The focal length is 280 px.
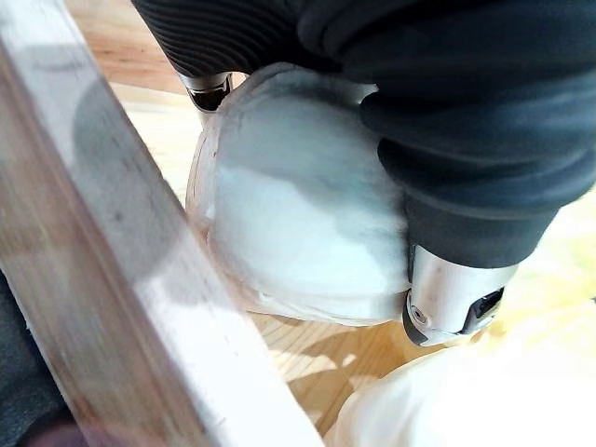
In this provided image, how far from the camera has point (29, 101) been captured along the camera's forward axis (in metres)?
0.067

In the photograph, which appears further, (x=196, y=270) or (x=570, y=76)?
(x=196, y=270)

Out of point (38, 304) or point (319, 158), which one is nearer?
point (319, 158)

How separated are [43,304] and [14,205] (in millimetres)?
37

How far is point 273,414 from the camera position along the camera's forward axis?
68 mm

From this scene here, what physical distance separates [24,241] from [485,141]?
0.134 metres

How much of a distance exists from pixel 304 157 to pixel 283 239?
0.074 feet

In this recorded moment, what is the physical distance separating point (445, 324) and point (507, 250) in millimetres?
31

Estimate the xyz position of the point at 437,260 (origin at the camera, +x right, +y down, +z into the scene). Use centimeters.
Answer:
(3.4, 0.7, 7.4)

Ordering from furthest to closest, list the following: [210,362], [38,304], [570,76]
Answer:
1. [38,304]
2. [210,362]
3. [570,76]

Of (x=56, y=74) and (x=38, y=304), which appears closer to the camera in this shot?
(x=56, y=74)

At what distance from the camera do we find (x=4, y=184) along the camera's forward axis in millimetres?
87

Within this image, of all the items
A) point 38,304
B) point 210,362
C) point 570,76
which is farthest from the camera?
point 38,304

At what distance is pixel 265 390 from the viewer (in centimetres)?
7.0

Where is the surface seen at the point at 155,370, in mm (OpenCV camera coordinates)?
(-35, 32, 66)

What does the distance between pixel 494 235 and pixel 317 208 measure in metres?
0.042

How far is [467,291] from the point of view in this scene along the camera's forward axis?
77mm

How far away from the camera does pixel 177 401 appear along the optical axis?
0.064 m

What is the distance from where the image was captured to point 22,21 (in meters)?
0.072

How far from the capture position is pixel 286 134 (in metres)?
0.075

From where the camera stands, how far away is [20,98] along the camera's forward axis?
68mm

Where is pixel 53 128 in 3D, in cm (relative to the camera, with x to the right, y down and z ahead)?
(-6.1, -2.5, 6.8)
